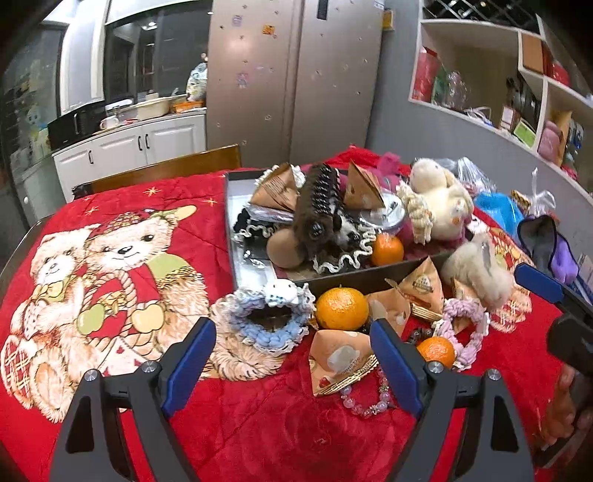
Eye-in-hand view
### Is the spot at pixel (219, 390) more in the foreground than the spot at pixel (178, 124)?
Yes

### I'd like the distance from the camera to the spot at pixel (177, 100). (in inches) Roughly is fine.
48 inches

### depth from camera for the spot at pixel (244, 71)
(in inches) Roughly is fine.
31 inches

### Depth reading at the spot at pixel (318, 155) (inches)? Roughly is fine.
47 inches

